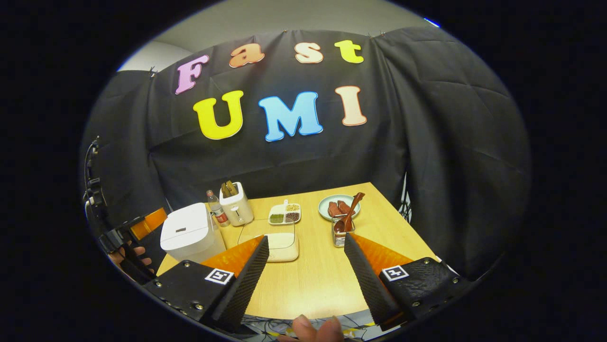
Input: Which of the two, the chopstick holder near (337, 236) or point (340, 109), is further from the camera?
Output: Point (340, 109)
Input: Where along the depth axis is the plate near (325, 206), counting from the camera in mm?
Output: Approximately 726 millimetres
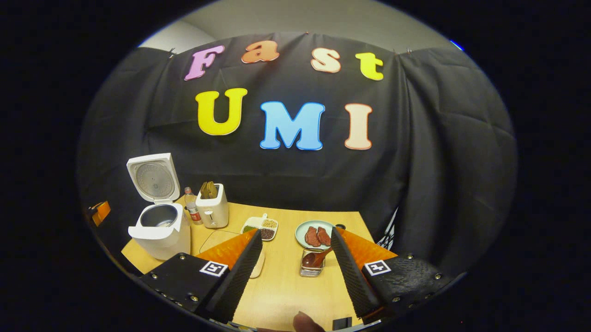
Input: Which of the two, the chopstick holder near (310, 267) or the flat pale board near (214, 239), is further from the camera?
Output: The flat pale board
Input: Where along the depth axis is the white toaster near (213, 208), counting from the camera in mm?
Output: Approximately 540 millimetres
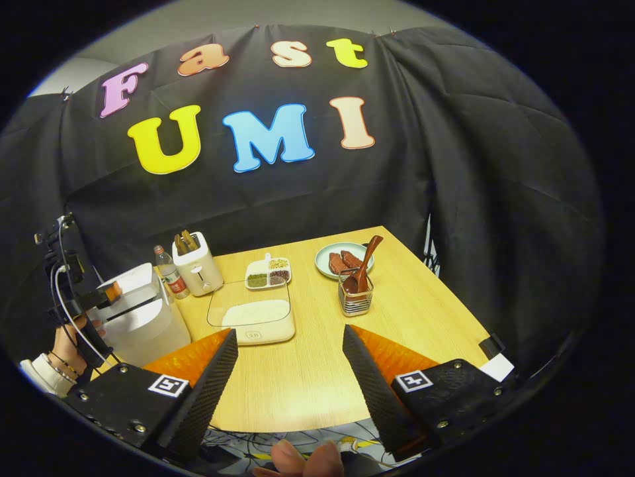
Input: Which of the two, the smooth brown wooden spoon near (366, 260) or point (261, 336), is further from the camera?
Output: The smooth brown wooden spoon near (366, 260)
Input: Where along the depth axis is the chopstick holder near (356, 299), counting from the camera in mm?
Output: Approximately 497 millimetres
